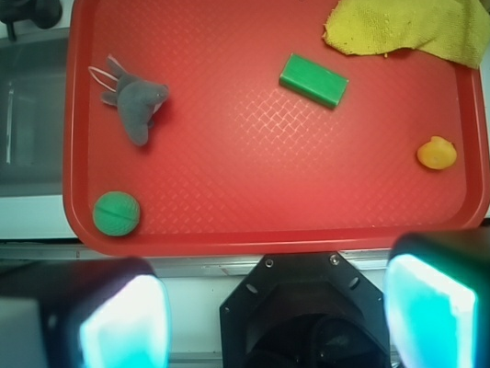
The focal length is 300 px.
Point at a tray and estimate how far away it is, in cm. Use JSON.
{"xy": [276, 235], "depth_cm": 29.0}
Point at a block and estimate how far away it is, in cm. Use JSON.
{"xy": [313, 82], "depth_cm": 29.7}
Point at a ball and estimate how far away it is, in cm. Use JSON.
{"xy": [117, 212], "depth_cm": 27.2}
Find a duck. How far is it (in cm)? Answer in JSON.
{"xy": [437, 153], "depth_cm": 28.3}
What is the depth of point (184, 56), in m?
0.310
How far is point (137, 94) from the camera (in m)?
0.262
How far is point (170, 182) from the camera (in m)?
0.298
